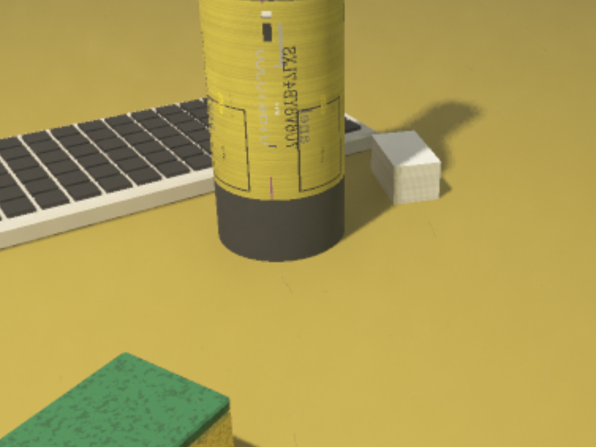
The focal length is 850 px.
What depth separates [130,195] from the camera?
1.774 ft

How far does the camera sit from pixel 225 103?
17.94 inches

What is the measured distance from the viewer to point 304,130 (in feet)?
1.494

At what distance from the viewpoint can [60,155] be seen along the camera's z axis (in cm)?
58.5

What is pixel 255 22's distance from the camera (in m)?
0.425

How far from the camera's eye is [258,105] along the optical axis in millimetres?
446

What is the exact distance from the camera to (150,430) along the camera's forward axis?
0.321m

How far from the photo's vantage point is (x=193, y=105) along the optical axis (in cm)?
66.1
